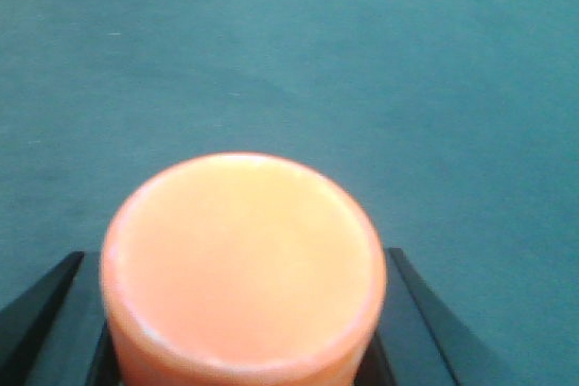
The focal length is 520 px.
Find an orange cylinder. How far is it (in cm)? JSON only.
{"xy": [243, 266], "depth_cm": 8.6}
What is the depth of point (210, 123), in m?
0.531
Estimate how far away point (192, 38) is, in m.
0.623
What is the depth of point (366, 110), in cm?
55.2
